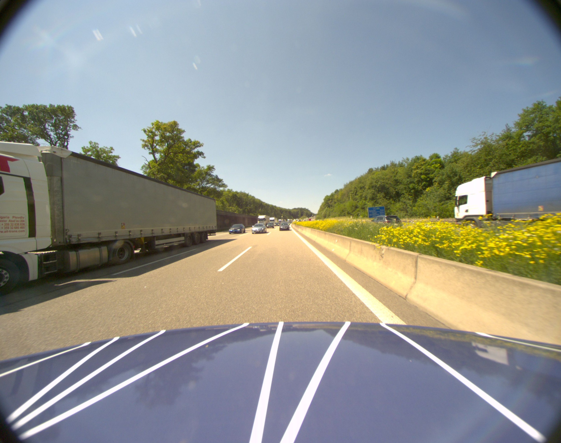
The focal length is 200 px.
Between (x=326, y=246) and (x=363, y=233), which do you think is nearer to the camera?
(x=363, y=233)

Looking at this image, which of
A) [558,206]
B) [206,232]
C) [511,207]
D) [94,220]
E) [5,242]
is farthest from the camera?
[206,232]

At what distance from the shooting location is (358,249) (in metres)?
6.15

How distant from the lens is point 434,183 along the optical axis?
4793 centimetres

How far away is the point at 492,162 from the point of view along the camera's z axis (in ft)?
106

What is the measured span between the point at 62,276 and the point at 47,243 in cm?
128

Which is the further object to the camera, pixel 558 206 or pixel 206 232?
pixel 206 232

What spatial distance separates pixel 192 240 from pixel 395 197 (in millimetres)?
69232

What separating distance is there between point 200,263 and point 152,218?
4.01 m

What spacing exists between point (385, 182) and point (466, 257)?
71.7m

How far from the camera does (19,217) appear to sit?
5046 millimetres

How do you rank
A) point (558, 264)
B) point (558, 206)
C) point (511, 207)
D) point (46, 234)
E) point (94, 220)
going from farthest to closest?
point (511, 207) → point (558, 206) → point (94, 220) → point (46, 234) → point (558, 264)

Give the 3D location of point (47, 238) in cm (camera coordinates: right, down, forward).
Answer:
(-669, 43, 562)

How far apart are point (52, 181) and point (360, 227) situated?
35.5 ft

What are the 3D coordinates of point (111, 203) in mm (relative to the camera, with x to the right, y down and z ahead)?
(-6634, -774, 7667)

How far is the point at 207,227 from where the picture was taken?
17066 millimetres

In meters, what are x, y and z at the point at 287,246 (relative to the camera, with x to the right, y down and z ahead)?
(0.43, 1.50, 13.11)

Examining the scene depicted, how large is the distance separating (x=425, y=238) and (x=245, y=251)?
8945mm

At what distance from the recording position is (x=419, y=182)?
51.7m

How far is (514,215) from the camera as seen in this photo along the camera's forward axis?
11282mm

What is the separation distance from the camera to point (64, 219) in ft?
19.8

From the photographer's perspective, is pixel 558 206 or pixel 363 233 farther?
pixel 558 206

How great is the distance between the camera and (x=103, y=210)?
7.33m
